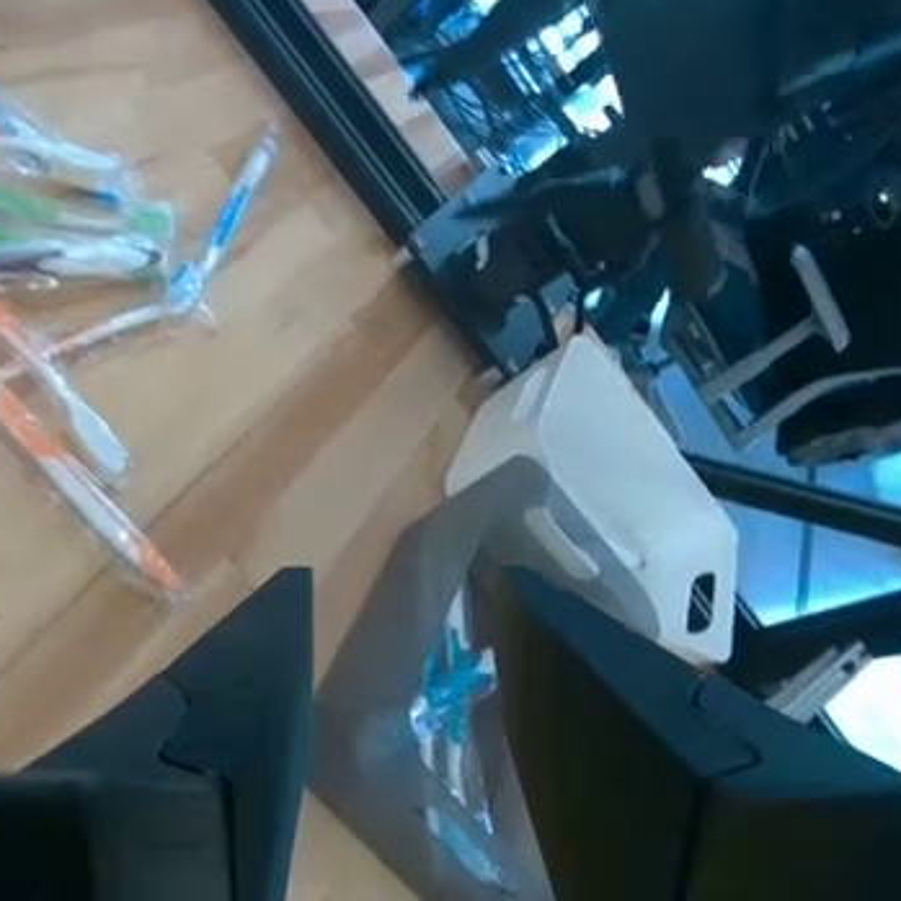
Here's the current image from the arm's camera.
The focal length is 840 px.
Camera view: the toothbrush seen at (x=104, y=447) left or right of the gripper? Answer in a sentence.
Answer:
Relative to the gripper, the toothbrush seen at (x=104, y=447) is on the left.
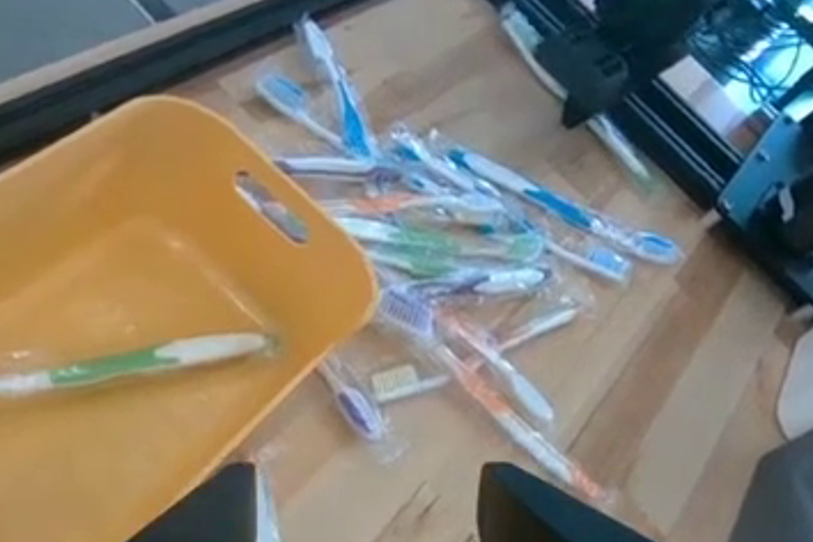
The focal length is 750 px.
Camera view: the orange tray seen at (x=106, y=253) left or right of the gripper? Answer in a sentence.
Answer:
Relative to the gripper, the orange tray seen at (x=106, y=253) is on the left.
